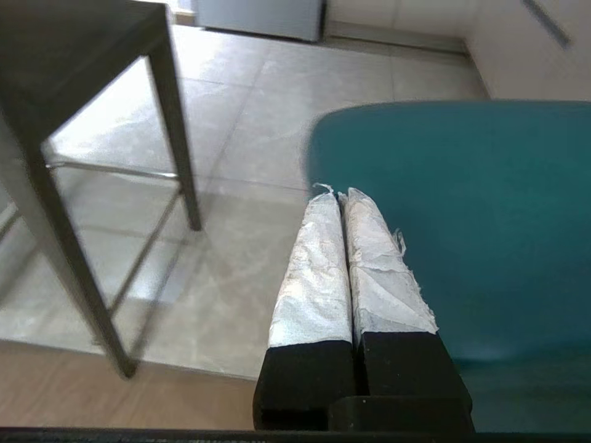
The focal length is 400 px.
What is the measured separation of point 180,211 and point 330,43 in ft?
4.395

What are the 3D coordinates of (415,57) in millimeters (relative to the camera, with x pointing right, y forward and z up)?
(603, 1998, 818)

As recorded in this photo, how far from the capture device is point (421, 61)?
1.980 metres

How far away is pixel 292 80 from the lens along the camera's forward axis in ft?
5.749

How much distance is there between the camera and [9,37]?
0.555m

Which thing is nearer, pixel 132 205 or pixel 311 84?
pixel 132 205

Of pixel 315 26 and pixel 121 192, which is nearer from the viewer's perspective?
pixel 121 192

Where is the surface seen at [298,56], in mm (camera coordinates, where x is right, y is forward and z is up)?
(19, 1919, 781)

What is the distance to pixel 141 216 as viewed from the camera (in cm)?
113.3

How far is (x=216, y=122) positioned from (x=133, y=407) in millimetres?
1020

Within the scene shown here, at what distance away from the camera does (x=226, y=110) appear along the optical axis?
1.553 metres

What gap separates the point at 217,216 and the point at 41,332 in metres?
0.501

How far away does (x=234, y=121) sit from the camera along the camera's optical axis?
150.4cm

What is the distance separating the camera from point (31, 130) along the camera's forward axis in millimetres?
433

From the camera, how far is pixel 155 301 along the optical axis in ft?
3.103

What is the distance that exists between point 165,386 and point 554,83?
4.129ft

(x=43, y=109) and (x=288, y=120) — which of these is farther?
(x=288, y=120)

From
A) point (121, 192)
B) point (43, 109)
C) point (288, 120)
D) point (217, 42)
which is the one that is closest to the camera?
point (43, 109)

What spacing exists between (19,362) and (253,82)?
1306 mm

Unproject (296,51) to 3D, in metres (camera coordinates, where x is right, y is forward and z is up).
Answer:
(0.008, 1.959, 0.824)

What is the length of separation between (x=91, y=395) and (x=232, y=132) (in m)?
0.954

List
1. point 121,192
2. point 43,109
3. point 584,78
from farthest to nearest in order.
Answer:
point 121,192 > point 584,78 > point 43,109

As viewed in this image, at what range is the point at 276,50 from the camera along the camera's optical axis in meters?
1.943
